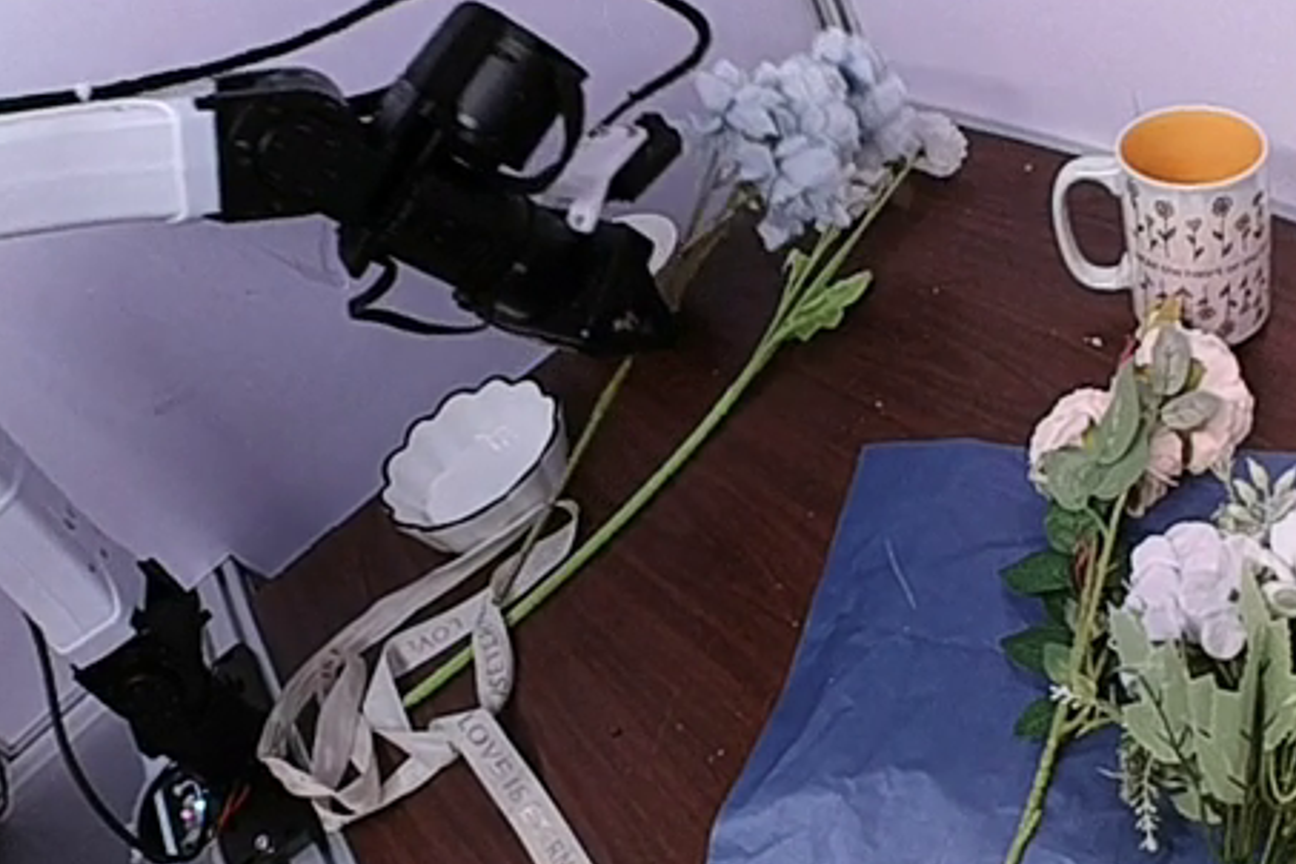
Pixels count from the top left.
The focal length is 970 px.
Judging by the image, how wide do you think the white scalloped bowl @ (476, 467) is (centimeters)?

The width across the white scalloped bowl @ (476, 467) works out to 13.3 centimeters.

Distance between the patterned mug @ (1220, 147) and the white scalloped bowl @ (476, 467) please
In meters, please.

The patterned mug @ (1220, 147) and the white scalloped bowl @ (476, 467) sit about 0.510 meters from each other.

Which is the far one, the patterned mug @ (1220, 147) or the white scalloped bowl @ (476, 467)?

Of the patterned mug @ (1220, 147) and the white scalloped bowl @ (476, 467), the more remote from the camera is the white scalloped bowl.

